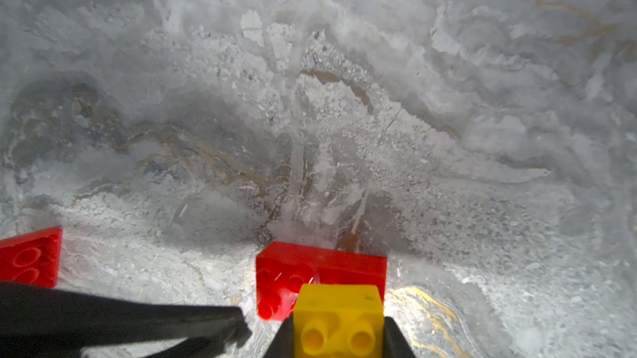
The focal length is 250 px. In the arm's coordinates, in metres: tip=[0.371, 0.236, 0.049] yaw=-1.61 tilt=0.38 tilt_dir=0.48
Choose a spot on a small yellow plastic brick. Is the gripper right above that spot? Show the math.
Small yellow plastic brick: pixel (338, 315)
Where the gripper would land: (342, 332)
Error right in the image ≈ -0.001 m
Error up in the image ≈ 0.013 m
Image right, in the arm's axes = (cos(yaw), sin(yaw)) = (cos(-1.61), sin(-1.61)) = (-0.039, -0.999)
Image up, in the arm's axes = (-sin(yaw), cos(yaw)) = (0.999, -0.039)
Move = error right × image right + error up × image up = -0.001 × (-0.039, -0.999) + 0.013 × (0.999, -0.039) = (0.013, 0.000) m
Goal = tip + move = (0.371, 0.236) + (0.013, 0.000) = (0.384, 0.236) m
Distance to move = √(0.013² + 0.000²) = 0.013 m
Lined up (within 0.02 m)? 0.013 < 0.02, so yes
